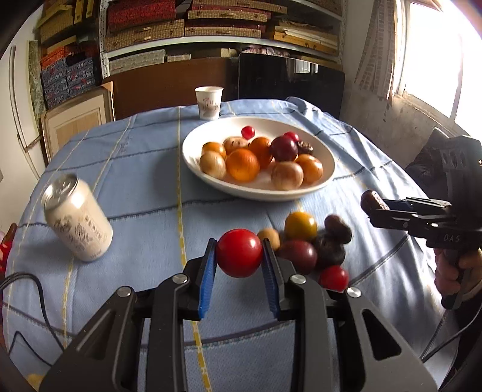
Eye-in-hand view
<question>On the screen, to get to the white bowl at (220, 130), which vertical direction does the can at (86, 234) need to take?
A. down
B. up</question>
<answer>B.</answer>
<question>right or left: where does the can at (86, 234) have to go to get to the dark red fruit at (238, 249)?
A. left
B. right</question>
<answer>B.</answer>
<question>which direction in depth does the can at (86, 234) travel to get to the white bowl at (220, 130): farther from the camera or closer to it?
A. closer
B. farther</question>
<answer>B.</answer>
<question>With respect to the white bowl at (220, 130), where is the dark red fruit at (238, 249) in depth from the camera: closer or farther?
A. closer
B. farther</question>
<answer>A.</answer>
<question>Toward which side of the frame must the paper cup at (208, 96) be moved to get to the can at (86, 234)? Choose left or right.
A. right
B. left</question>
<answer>B.</answer>
